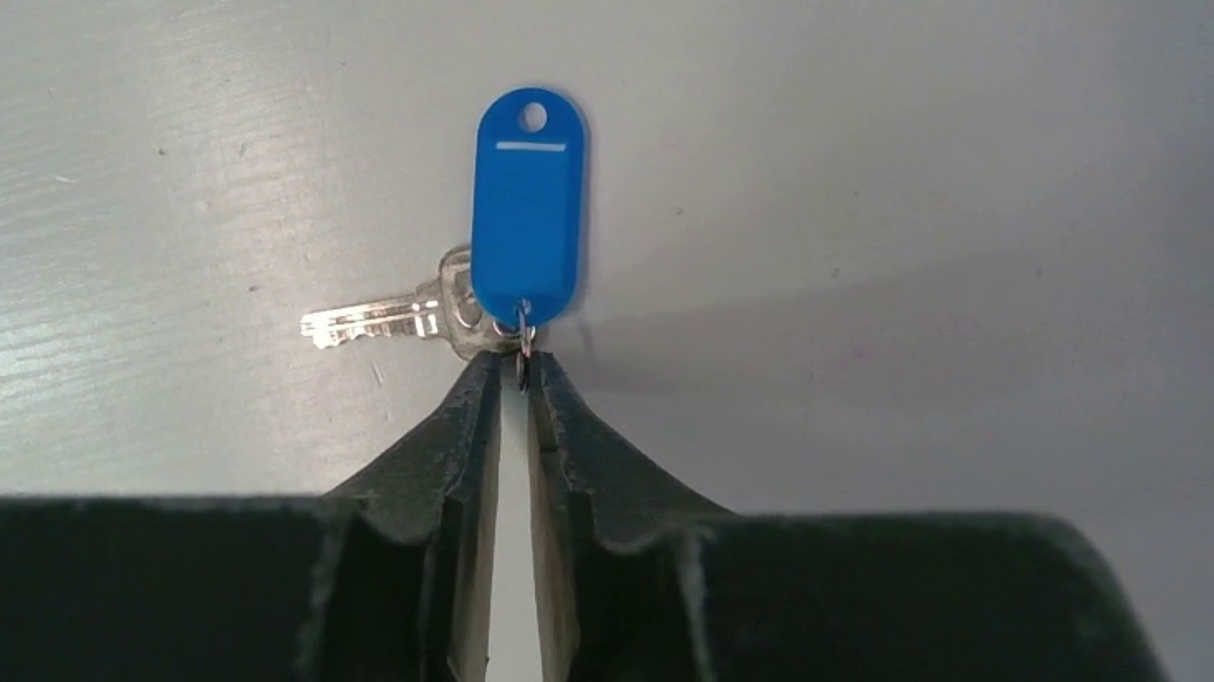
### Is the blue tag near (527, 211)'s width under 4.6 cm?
Yes

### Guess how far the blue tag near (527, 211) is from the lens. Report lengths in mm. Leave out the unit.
148

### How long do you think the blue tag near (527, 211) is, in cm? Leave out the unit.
4.5

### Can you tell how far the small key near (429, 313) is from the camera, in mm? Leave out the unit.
155

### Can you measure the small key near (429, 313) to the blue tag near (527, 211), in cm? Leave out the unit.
3.1

